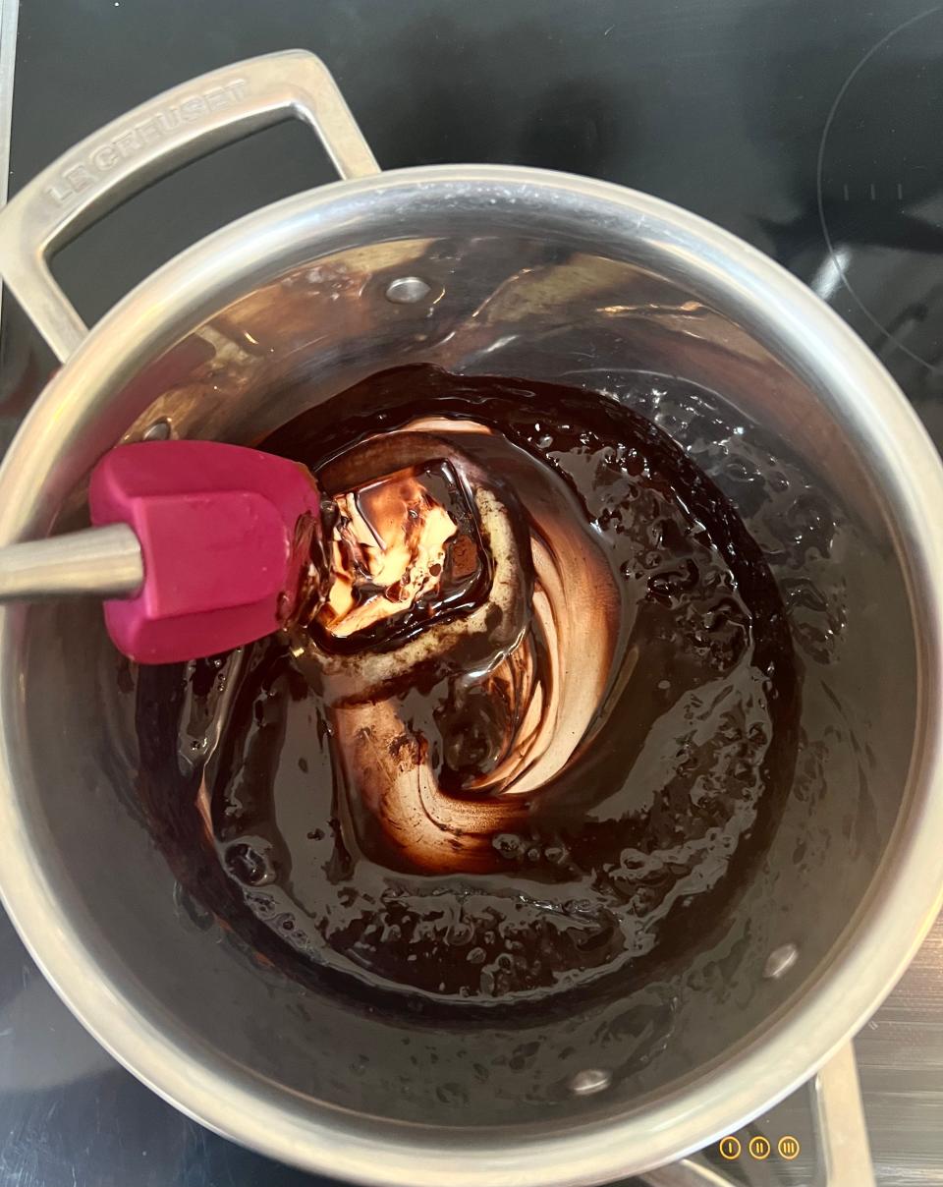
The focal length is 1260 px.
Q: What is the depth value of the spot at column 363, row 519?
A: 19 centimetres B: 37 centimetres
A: B: 37 centimetres
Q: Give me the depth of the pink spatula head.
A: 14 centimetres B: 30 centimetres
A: B: 30 centimetres
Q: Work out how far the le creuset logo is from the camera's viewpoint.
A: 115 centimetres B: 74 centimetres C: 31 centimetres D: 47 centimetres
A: C: 31 centimetres
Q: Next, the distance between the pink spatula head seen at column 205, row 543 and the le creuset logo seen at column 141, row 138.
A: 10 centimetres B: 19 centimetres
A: A: 10 centimetres
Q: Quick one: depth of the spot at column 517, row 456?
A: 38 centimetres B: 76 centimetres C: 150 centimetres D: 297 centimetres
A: A: 38 centimetres
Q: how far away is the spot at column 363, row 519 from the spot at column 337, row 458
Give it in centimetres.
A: 2 centimetres.
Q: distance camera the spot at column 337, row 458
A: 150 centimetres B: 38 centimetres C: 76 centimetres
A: B: 38 centimetres
